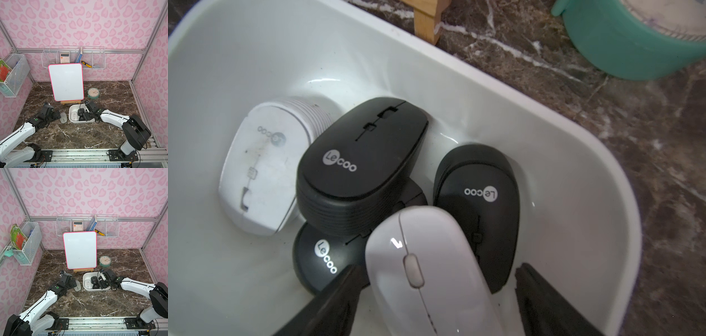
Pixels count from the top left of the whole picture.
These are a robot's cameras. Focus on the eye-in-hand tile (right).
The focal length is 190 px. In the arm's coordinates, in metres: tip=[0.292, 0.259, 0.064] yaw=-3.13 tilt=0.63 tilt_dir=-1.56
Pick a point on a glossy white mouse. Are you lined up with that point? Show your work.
Glossy white mouse: at (421, 233)
Spot straight below the gripper: (436, 276)
Error right in the picture ≈ -0.008 m
Error up in the picture ≈ 0.020 m
Picture right, in the arm's axes = (cos(yaw), sin(yaw)) = (cos(-3.13), sin(-3.13)) = (-1.000, -0.012)
Picture up, in the arm's axes = (-sin(yaw), cos(yaw)) = (0.012, -1.000)
Move = error right · picture right + error up · picture up = -0.008 · (-1.000, -0.012) + 0.020 · (0.012, -1.000) = (0.008, -0.020) m
New position = tip + move = (0.292, 0.259) + (0.008, -0.020) = (0.300, 0.239) m
Length of the move = √(0.008² + (-0.020)²) = 0.022 m
Lined up (within 0.02 m)? 0.022 ≥ 0.02, so no
